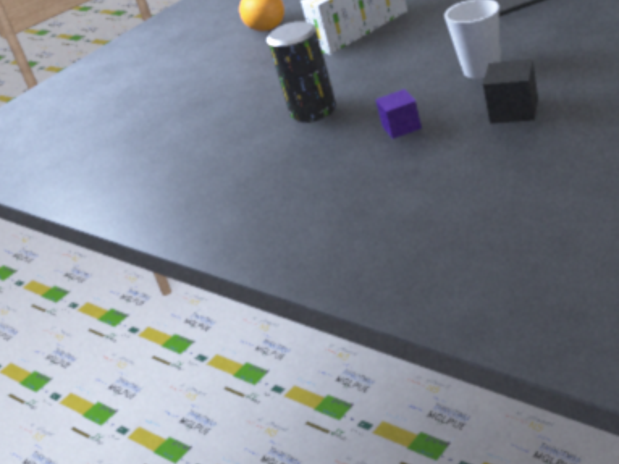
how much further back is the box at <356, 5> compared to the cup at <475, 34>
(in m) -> 0.22 m
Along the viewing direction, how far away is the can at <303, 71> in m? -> 1.31 m
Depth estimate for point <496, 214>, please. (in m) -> 1.08 m
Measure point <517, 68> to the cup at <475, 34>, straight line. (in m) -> 0.11 m
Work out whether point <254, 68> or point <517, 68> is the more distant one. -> point <254, 68>
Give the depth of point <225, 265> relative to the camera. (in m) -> 1.13 m
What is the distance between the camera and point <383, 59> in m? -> 1.47 m
